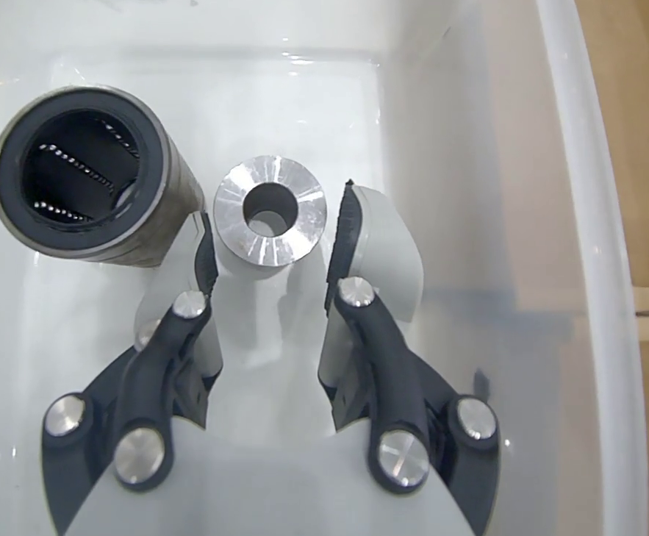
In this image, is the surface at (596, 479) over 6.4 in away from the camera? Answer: nope
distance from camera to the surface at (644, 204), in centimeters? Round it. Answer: approximately 20 cm
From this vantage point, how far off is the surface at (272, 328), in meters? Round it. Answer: approximately 0.17 m
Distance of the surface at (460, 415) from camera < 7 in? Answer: yep
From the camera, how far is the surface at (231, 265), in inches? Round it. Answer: approximately 6 in
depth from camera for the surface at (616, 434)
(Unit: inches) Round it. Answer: approximately 3 in
